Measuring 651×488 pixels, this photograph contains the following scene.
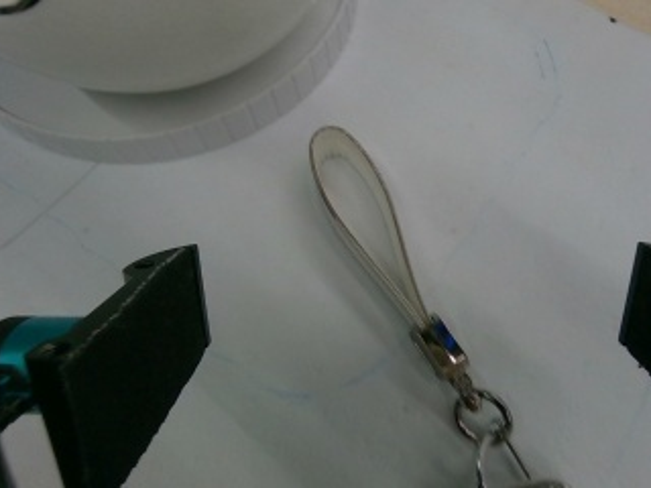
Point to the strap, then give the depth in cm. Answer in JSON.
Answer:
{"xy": [373, 230], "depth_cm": 15.4}

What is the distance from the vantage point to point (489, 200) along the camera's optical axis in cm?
15.4

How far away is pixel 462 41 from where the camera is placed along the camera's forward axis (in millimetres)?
180

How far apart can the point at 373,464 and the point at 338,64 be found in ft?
0.487

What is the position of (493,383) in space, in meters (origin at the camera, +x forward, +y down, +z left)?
(0.132, 0.043, -0.052)

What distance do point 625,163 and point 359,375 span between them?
0.408 ft

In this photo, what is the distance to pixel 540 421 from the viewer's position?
127mm

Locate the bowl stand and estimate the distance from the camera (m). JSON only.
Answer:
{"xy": [200, 123], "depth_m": 0.162}

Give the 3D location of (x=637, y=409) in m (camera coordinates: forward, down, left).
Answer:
(0.125, 0.051, -0.095)

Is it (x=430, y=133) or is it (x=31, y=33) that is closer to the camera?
(x=31, y=33)

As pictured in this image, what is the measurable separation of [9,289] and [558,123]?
20.6 centimetres

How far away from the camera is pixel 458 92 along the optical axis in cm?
17.1

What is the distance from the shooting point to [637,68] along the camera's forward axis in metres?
0.169

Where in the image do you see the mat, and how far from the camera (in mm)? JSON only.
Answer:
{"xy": [564, 204], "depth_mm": 151}

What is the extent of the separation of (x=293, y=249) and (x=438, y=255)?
0.050 metres

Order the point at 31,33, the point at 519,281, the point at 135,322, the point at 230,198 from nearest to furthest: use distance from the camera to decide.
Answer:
the point at 135,322
the point at 31,33
the point at 519,281
the point at 230,198

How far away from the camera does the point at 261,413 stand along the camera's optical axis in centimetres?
13.6

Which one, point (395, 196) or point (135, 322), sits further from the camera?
point (395, 196)

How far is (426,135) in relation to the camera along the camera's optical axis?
166 millimetres

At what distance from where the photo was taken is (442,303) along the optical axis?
143mm
